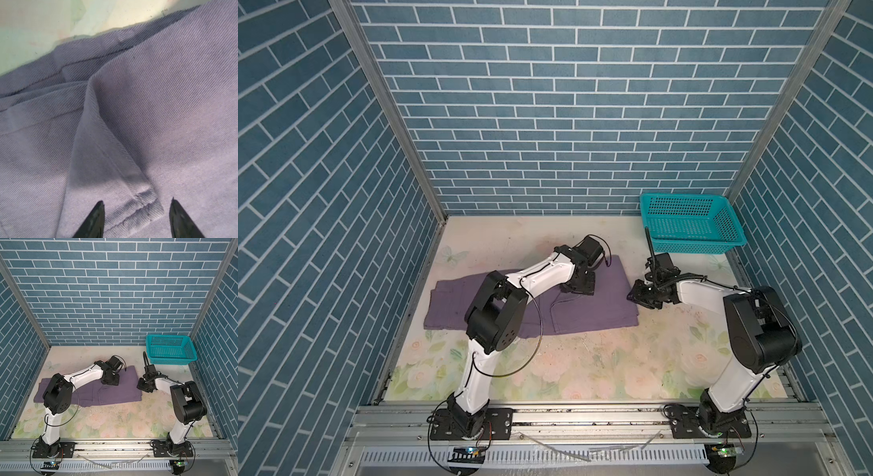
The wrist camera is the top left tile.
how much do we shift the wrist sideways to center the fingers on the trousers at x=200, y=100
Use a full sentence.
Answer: The left/right displacement of the trousers at x=200, y=100 relative to the tool tip is 5 cm to the right.
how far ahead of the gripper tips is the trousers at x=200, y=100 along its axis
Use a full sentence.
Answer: Moving straight along its axis, the tool tip reaches the level of the trousers at x=200, y=100 after 4 cm.
